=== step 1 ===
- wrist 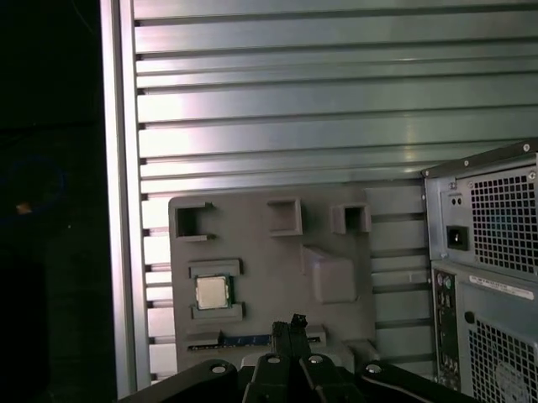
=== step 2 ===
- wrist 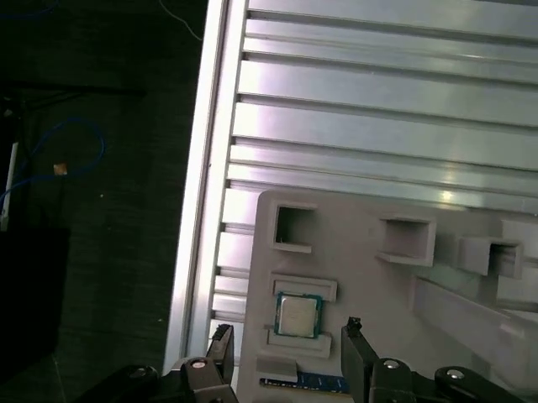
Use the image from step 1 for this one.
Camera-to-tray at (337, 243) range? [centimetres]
around 37.0 centimeters

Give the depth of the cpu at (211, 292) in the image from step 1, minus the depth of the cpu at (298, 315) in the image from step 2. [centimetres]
7.1 centimeters

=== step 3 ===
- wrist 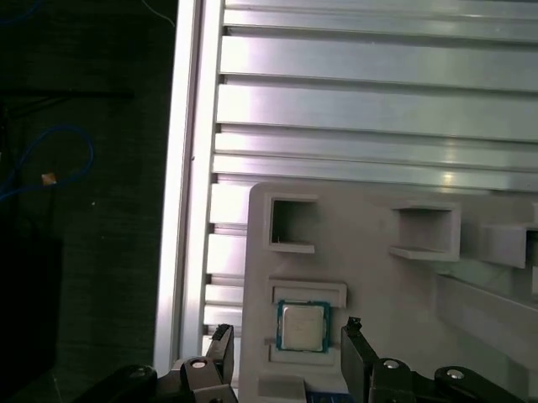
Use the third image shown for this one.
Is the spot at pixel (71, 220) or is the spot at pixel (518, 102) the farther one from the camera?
the spot at pixel (71, 220)

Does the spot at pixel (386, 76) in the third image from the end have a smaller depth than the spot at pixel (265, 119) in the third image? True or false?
false

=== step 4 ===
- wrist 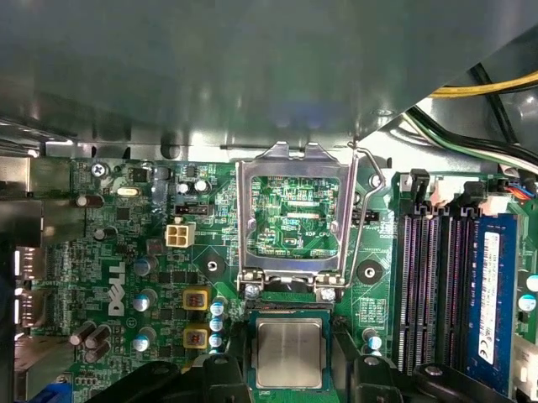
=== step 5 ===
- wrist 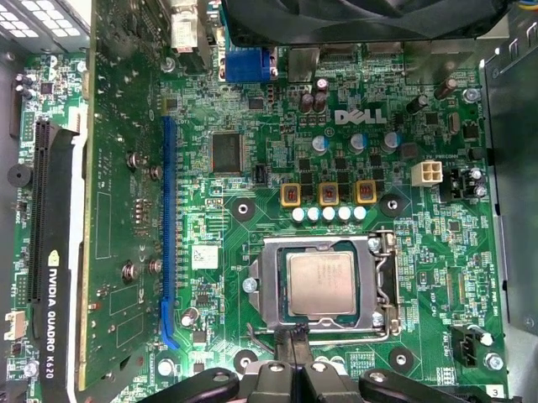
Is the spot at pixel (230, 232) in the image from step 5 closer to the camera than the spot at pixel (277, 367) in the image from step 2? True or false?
true

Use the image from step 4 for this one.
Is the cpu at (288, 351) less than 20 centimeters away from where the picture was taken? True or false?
true

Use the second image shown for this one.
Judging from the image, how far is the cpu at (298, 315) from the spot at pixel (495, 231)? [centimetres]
around 19.1 centimeters

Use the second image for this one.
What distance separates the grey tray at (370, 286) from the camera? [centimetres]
around 29.2 centimeters

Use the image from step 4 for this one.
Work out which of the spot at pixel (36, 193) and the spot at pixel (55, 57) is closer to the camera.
the spot at pixel (55, 57)

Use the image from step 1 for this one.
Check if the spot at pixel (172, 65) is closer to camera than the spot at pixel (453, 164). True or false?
false

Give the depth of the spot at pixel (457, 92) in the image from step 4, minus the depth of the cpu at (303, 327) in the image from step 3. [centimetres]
-11.4 centimeters

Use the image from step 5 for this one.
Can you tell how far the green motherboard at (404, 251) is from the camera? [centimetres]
around 16.5 centimeters

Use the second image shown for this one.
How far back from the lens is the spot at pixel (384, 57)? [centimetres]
around 30.5 centimeters

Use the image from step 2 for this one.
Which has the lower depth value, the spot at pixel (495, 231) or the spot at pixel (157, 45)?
the spot at pixel (495, 231)

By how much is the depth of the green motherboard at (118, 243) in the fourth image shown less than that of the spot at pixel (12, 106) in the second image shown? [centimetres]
87.5 centimeters

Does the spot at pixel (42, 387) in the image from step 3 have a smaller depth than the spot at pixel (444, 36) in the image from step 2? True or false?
false

